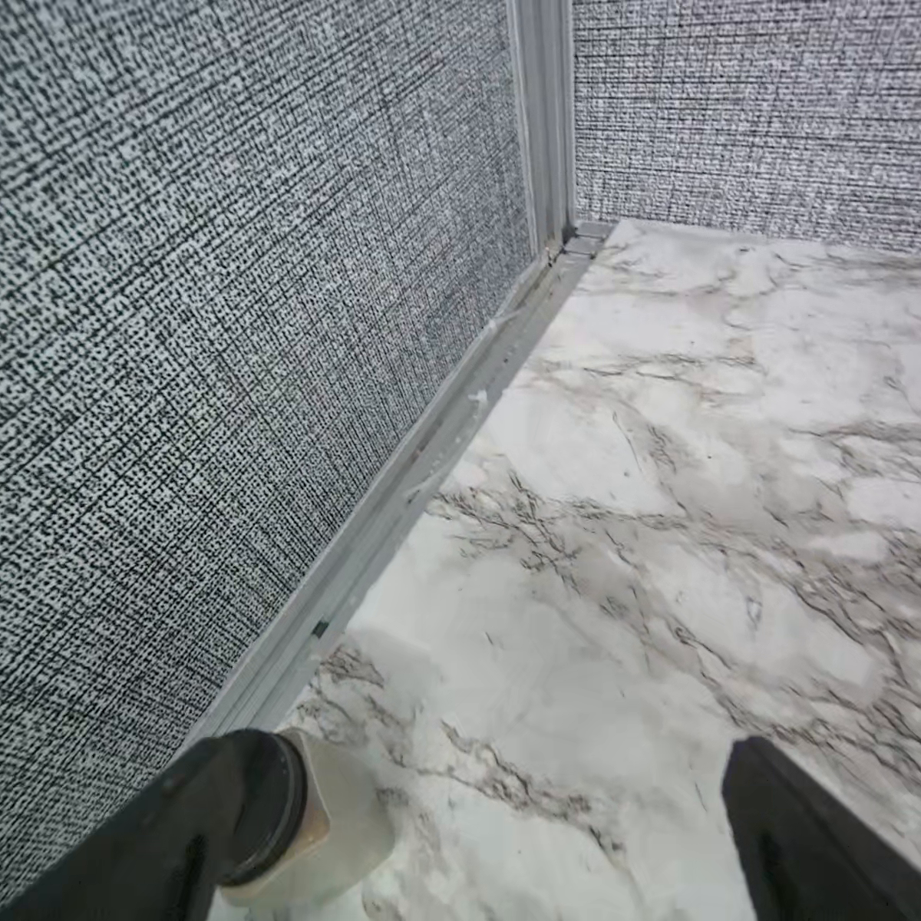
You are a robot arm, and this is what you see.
Prompt: What lateral offset do the fingertips have to make up to be aligned with the black lid?
Response: 67 millimetres to the left

Prompt: From this vantage point, how far off is the black lid?
Response: 172 millimetres

